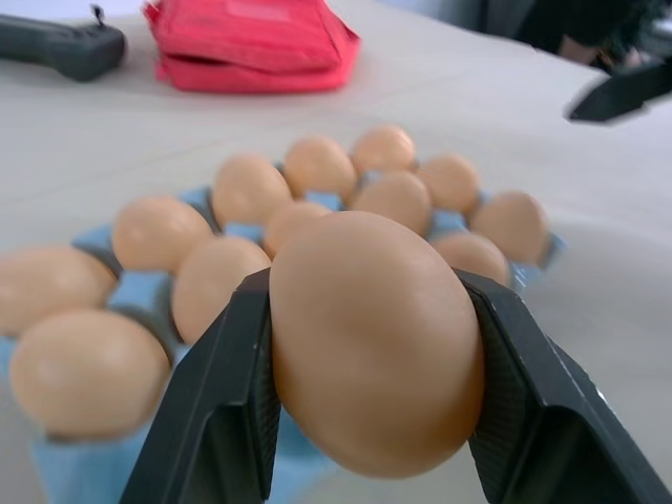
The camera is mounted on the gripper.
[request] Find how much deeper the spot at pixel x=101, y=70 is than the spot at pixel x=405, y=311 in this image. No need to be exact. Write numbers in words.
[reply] thirteen inches
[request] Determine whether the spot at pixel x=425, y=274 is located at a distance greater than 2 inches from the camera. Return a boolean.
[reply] true
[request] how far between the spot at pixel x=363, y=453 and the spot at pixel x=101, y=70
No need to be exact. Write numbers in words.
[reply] eighteen inches
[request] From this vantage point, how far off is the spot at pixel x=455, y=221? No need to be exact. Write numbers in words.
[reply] eight inches
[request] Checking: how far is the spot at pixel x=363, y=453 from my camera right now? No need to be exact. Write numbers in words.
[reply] three inches
